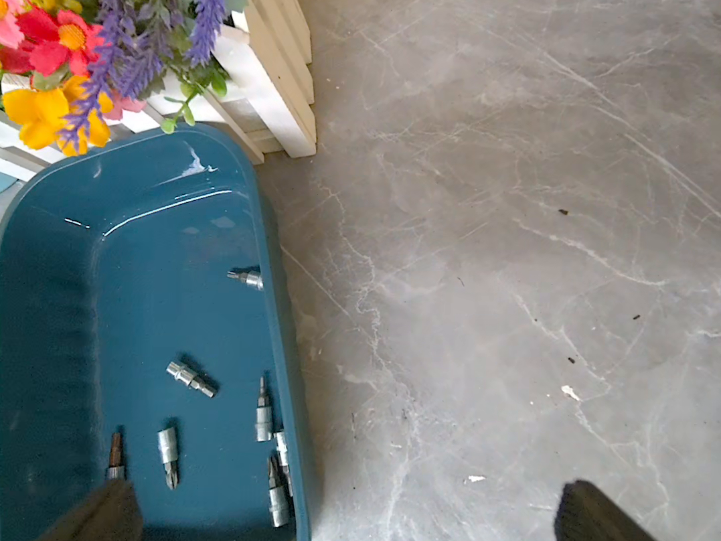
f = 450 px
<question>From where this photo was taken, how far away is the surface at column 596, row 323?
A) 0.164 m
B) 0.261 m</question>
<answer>B)</answer>
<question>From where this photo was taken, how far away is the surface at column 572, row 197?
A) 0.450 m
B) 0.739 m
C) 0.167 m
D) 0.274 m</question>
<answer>D)</answer>
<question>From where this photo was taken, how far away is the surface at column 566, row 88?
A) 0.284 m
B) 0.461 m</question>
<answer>A)</answer>
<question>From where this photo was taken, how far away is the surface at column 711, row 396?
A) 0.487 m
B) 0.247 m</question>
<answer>B)</answer>
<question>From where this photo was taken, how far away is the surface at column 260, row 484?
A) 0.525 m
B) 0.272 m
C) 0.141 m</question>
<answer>B)</answer>
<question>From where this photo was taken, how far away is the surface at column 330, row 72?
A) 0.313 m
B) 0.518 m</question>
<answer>A)</answer>
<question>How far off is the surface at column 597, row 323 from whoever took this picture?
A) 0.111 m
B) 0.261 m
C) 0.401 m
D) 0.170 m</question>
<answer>B)</answer>
